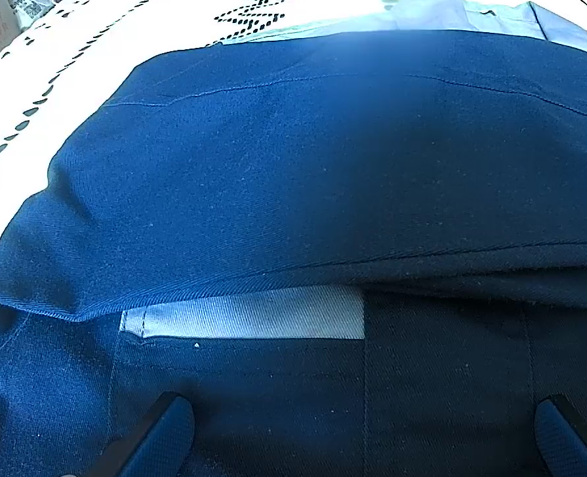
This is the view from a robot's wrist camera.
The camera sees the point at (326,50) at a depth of 20.4 centimeters.
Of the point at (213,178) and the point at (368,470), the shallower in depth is the point at (368,470).
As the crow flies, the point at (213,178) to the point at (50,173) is 9.4 centimeters.
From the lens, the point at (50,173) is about 16.9 centimeters away.
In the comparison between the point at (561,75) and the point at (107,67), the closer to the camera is the point at (561,75).
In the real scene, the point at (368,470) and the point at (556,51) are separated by 23.8 centimeters, point to point.
